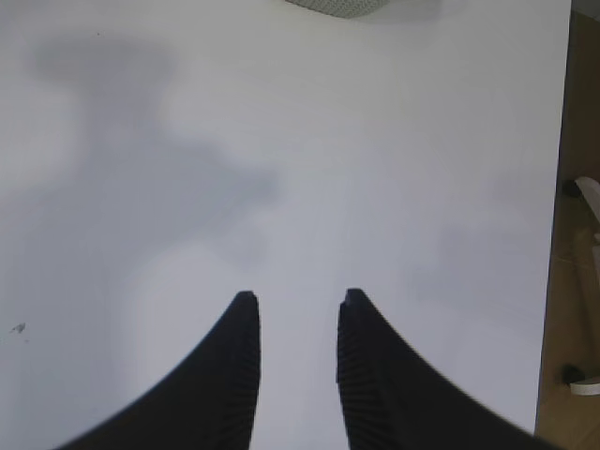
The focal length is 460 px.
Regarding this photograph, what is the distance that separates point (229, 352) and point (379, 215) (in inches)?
11.36

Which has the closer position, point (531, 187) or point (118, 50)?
point (118, 50)

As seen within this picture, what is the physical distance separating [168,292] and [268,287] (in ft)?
0.226

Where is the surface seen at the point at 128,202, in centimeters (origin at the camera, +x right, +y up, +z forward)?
(-11.8, 0.4, 31.5)

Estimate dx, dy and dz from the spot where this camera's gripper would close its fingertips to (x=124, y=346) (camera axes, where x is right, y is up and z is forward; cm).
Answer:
(-11.4, -6.4, 17.9)

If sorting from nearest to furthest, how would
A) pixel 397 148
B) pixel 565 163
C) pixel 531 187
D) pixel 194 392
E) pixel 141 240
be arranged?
pixel 194 392, pixel 141 240, pixel 397 148, pixel 531 187, pixel 565 163

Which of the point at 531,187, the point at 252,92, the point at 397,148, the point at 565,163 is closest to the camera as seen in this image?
the point at 252,92

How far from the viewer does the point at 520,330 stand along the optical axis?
0.383 m

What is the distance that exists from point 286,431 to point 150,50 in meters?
0.287

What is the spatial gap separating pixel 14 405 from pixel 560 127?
0.480 meters

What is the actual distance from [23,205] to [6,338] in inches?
3.25

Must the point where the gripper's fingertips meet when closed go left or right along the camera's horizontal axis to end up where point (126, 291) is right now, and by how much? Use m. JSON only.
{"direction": "left", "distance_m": 0.115}

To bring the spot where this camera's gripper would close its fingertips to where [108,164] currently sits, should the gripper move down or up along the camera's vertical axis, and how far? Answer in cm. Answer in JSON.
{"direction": "up", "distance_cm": 5.5}

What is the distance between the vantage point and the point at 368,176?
0.367 meters

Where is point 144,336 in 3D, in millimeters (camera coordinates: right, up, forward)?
(-103, -85, 304)

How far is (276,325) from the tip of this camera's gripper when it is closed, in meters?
0.216

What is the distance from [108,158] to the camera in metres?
0.316

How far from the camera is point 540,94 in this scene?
430 mm

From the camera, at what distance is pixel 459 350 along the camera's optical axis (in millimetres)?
365

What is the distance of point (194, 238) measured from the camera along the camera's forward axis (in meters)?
0.322

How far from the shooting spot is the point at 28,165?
302mm

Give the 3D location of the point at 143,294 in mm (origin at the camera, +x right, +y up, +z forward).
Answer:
(-105, -58, 308)

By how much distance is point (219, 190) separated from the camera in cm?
33.3

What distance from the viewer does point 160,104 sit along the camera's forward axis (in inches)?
13.05

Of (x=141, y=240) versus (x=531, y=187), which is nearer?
(x=141, y=240)

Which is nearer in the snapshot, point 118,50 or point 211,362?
point 211,362

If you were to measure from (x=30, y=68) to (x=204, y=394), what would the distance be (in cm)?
31.6
